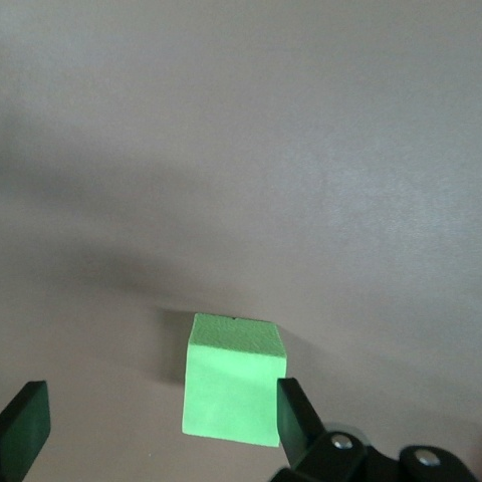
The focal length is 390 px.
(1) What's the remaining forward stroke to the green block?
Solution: Still 6.7 cm.
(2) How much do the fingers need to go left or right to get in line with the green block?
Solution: It comes to 3.9 cm right.
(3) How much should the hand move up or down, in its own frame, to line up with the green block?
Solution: 3.9 cm down in the tool frame.
